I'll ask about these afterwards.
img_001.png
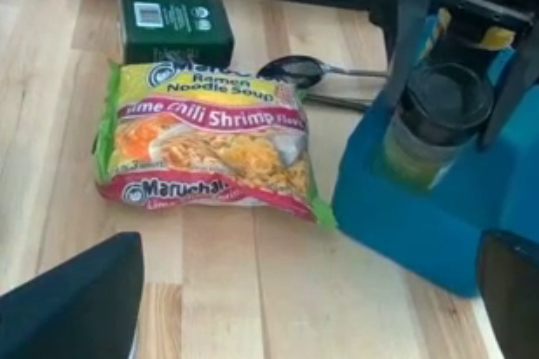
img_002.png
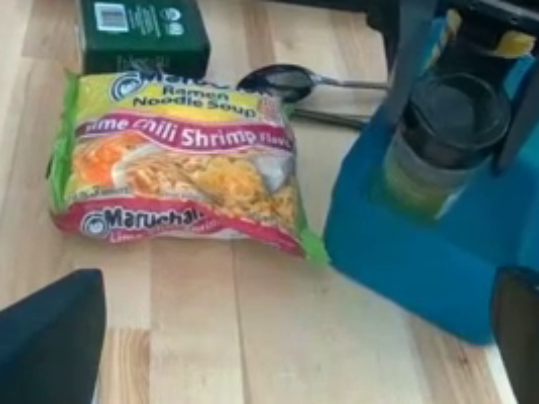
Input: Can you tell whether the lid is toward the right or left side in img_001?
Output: right
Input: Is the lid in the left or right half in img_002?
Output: right
